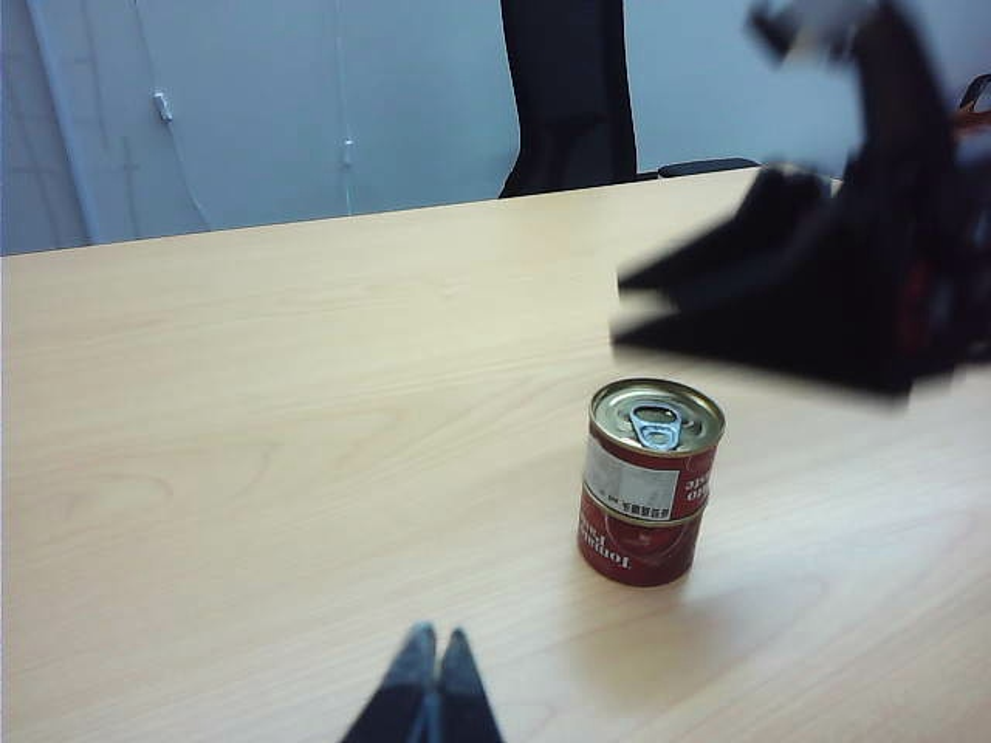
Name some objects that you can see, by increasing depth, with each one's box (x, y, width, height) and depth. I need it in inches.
1. red tin can: [578, 379, 147, 206], 10.7 in
2. black office chair: [500, 0, 257, 198], 60.9 in

